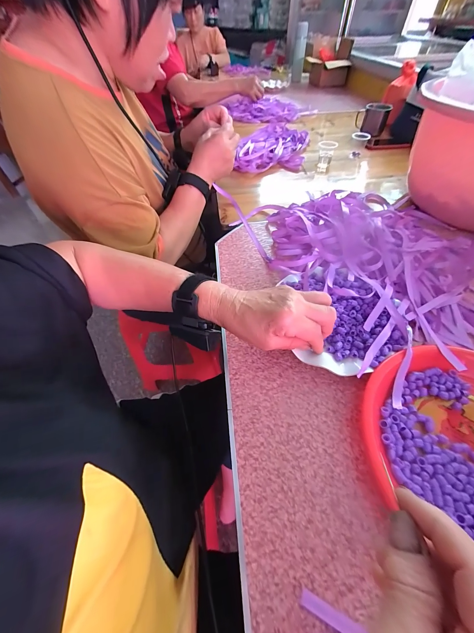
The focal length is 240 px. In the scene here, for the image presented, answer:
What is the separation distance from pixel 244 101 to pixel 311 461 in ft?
4.791

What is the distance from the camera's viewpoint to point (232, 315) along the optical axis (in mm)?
271

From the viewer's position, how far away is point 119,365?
118.3 cm

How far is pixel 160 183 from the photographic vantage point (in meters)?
0.486

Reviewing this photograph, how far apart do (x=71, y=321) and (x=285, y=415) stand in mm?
269

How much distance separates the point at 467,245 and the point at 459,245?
0.049 feet

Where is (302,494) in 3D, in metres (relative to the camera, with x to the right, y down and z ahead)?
(0.064, 0.173, 0.233)

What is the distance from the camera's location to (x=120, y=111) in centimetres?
38.9

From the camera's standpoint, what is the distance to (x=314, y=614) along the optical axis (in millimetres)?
186

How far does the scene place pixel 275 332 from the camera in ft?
0.853

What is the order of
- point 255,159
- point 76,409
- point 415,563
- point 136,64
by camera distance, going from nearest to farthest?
point 415,563 → point 76,409 → point 136,64 → point 255,159

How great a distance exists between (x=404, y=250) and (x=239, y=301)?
1.047 feet

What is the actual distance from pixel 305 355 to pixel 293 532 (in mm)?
174

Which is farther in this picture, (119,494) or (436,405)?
(436,405)

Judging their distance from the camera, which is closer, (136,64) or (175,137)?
(136,64)

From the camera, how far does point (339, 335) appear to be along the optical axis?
32.2 cm

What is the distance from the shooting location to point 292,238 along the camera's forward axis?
441 mm

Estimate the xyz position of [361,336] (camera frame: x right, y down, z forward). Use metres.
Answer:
(0.163, 0.026, 0.314)

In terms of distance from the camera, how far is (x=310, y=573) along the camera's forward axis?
0.201m

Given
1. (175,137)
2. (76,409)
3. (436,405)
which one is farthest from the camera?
(175,137)

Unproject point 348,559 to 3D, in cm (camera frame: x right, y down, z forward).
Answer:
(9.5, 20.8, 20.5)

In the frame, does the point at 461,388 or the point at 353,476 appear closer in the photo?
the point at 353,476

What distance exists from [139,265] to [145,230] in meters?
0.143
